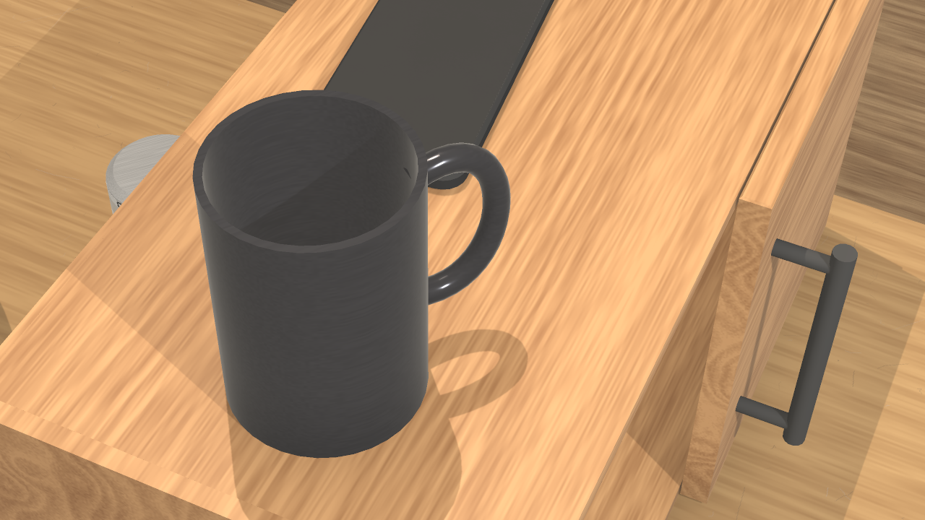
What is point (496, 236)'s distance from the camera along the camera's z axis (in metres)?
0.57

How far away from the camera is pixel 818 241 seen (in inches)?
36.27

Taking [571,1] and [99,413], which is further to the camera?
[571,1]

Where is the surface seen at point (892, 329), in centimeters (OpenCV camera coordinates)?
(23.8, 3.9, 88.3)

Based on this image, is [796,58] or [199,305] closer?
[199,305]

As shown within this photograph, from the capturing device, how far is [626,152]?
0.67 meters

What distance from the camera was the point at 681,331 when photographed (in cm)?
86.9

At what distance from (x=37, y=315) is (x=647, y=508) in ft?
1.09

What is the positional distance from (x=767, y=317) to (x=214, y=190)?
34.6 centimetres

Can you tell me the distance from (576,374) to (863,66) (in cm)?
32.1

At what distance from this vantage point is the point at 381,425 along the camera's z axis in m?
0.56

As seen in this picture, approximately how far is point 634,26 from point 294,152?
23.2 centimetres

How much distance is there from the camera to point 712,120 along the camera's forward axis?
67.9 cm

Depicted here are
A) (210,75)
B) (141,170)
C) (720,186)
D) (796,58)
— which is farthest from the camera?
(210,75)

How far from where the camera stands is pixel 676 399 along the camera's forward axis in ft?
2.75

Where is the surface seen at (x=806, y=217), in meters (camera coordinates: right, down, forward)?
(0.173, -0.021, 0.803)

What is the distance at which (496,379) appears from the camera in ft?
1.91
